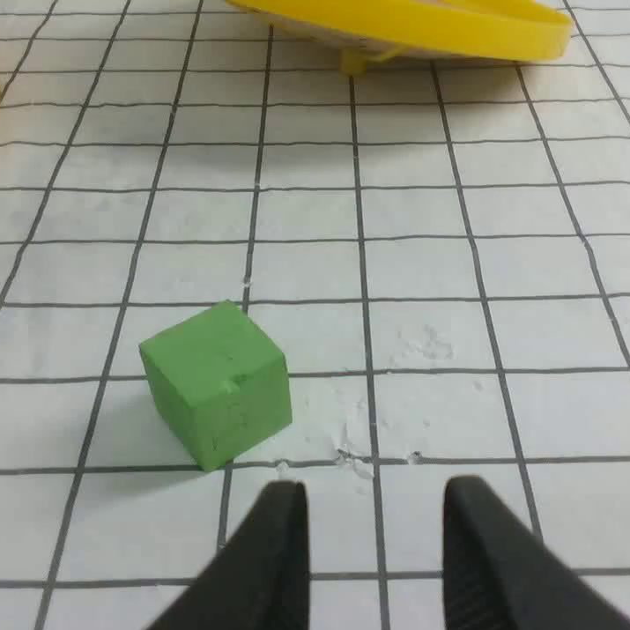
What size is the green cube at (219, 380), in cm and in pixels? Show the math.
Real span ≈ 4.7 cm
Endpoints: (182, 321), (258, 443)
Span in the image = sqrt((258 - 182)^2 + (443 - 321)^2) = 144 px
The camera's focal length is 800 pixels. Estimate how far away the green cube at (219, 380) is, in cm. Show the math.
Depth = focal length * real span / span in the image = 800 * 4.7 / 144 = 26.1 cm
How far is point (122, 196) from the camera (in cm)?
37.2
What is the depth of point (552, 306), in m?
0.32
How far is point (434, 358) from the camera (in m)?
0.30
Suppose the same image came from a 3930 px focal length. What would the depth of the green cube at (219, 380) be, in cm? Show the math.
Depth = focal length * real span / span in the image = 3930 * 4.7 / 144 = 128.3 cm
